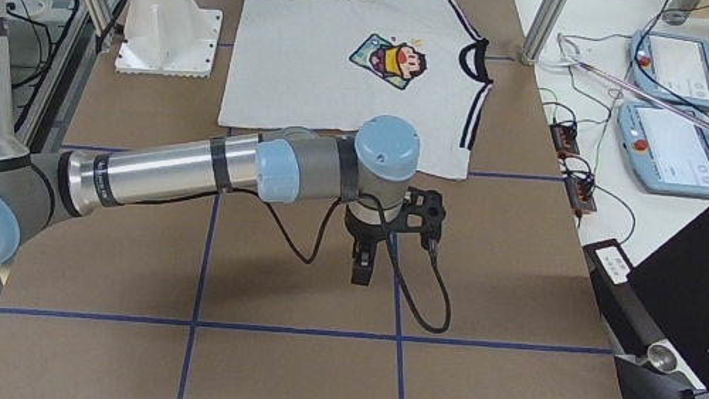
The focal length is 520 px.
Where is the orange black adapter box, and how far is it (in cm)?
(563, 135), 138.3 cm
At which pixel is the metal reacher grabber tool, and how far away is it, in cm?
(569, 51), 162.0 cm
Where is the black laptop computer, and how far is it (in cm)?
(691, 291), 88.0 cm
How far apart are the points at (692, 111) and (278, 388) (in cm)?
134.2
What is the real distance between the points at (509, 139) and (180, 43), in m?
0.90
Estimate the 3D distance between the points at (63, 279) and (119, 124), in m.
0.42
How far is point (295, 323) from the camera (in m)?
1.02
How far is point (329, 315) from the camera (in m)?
1.03
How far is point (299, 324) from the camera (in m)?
1.02
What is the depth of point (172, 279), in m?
1.07
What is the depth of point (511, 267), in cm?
109.2
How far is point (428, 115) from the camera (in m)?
1.33
